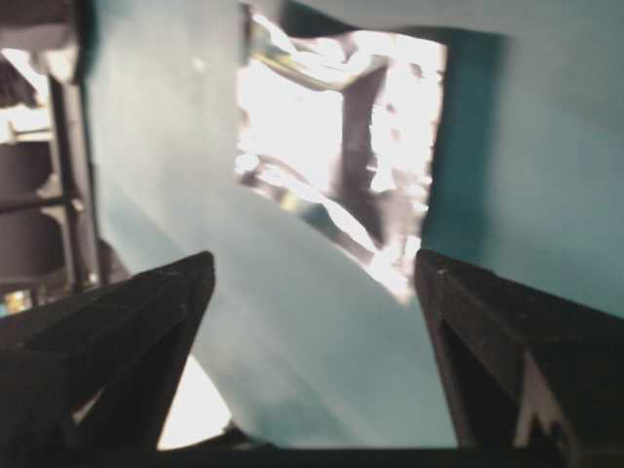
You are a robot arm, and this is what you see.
> How far off is pixel x=119, y=54 from pixel x=252, y=308 in cm?
33
> Pixel x=128, y=145 is how far from the bag near x=342, y=127 in cm?
41
> Could you tell me how far apart pixel x=296, y=67 and pixel x=104, y=229 really are in cm?
57
> Which is nearest the camera out of the bag near x=342, y=127 and pixel x=128, y=145?
bag near x=342, y=127
> what's the gap in depth from pixel x=296, y=67 to pixel x=119, y=54
[cm]
30
